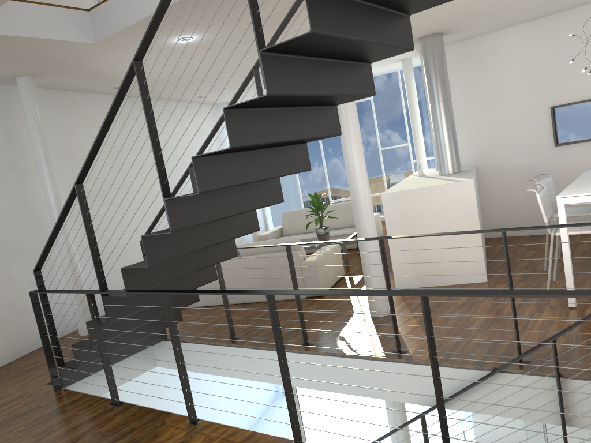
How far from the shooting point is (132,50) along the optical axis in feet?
14.2

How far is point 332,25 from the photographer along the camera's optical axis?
1.93 m

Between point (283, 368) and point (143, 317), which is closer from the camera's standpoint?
point (283, 368)

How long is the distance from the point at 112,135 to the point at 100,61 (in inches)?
61.6

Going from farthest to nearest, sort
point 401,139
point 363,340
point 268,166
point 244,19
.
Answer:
point 401,139 → point 244,19 → point 363,340 → point 268,166

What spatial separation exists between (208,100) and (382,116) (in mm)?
2887

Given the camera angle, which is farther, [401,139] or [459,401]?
[401,139]

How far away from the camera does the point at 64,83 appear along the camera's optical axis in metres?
5.06

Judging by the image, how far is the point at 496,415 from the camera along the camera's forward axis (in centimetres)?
270

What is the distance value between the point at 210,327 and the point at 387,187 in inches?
206

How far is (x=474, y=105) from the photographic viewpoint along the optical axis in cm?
564

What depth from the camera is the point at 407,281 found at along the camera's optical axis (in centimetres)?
439

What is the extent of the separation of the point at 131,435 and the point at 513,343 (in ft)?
7.02

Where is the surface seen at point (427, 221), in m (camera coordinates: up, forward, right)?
(0.11, 4.24, 1.09)

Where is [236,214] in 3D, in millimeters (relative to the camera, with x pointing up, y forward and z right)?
(116, 2870, -332)

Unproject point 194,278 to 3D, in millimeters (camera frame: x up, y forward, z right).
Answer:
(-305, 3549, -703)

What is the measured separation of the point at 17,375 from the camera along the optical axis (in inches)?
157

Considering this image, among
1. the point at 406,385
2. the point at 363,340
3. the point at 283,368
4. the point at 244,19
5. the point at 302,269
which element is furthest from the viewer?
the point at 302,269

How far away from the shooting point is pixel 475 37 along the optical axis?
5.47 m

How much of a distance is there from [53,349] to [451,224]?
10.2 feet

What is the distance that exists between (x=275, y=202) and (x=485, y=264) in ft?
7.05

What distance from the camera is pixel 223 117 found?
10.9 ft

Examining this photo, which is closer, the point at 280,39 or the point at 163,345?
the point at 163,345
